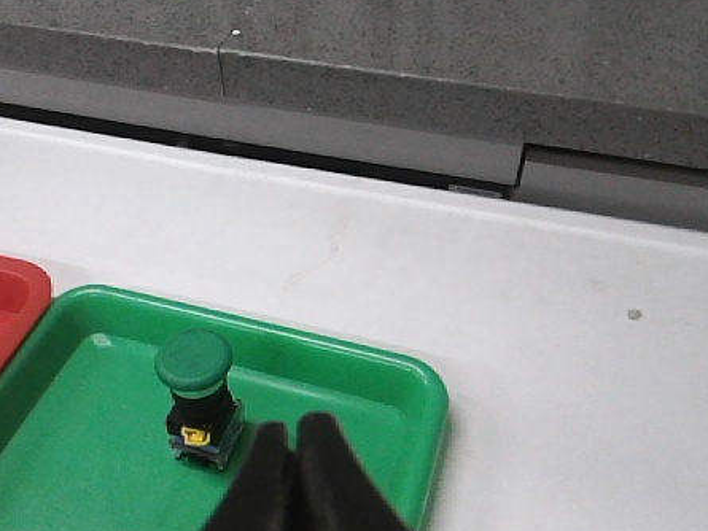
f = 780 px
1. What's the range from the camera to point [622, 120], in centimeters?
52.0 centimeters
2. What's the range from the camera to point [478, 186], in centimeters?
60.7 centimeters
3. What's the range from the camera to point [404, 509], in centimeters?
38.5 centimeters
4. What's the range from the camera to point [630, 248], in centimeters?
55.9 centimeters
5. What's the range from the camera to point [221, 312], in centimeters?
47.3 centimeters
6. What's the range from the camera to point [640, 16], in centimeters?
59.8 centimeters
